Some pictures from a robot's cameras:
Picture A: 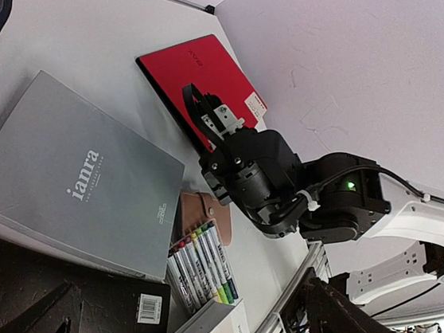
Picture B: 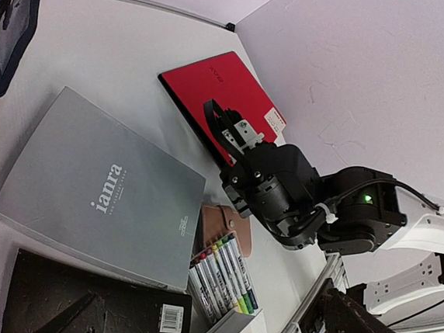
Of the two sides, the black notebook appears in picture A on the left.
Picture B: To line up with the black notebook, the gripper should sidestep left.
